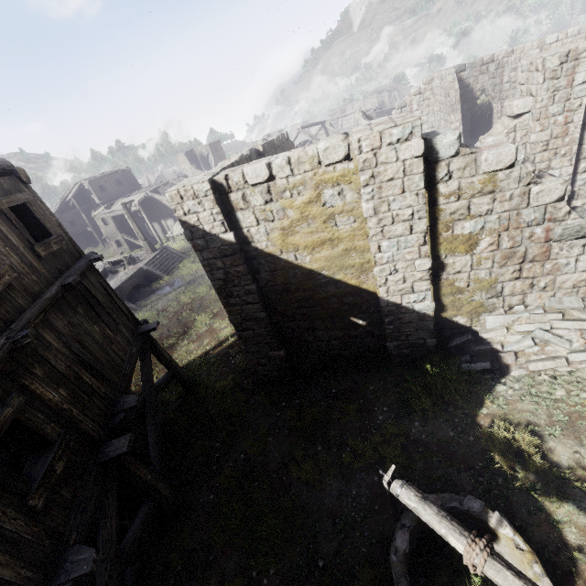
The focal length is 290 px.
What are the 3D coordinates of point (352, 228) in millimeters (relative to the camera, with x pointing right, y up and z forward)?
(1460, 1596, 7242)

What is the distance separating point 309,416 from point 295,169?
7.01 metres

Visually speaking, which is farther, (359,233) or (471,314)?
(471,314)

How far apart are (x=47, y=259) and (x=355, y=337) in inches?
338

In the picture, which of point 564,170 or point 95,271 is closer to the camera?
point 95,271

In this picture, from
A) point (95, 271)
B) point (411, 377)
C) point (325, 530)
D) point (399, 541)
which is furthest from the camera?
point (95, 271)

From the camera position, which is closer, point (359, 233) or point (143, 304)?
point (359, 233)

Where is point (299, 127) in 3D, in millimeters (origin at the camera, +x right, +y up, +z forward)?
(870, 20941, 37125)

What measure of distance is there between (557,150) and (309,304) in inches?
376

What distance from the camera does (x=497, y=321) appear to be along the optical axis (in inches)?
310

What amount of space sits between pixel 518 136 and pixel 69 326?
47.3 ft

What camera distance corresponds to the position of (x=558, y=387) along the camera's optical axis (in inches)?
251

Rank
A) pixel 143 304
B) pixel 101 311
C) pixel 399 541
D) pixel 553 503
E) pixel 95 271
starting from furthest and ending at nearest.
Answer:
pixel 143 304, pixel 95 271, pixel 101 311, pixel 553 503, pixel 399 541

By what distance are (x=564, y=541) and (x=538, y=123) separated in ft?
35.8

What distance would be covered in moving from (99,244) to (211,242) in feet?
160

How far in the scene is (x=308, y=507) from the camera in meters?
6.88

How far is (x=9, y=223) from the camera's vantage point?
6492 millimetres

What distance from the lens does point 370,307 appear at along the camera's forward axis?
8.55 meters

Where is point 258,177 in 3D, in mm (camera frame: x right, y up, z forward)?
(-814, 2746, 6945)

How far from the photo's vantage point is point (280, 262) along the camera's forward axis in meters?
8.17

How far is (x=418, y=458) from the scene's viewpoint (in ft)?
21.5

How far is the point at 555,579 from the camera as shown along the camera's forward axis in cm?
421

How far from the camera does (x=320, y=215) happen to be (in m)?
7.20
